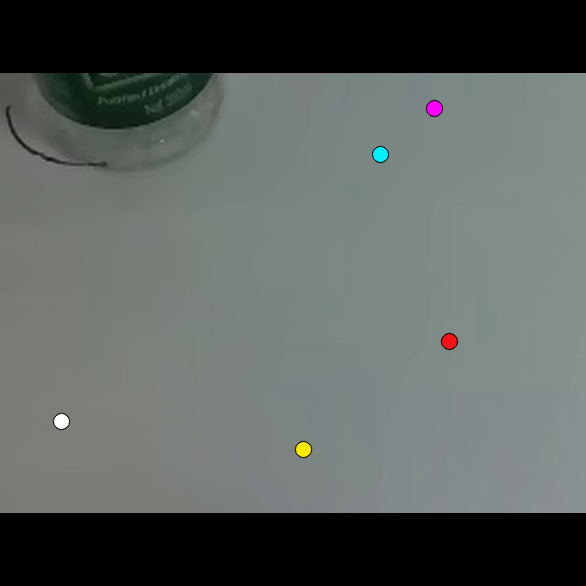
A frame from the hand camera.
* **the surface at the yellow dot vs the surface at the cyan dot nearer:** the surface at the yellow dot
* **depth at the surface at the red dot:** 397 mm
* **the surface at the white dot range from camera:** 394 mm
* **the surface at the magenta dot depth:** 450 mm
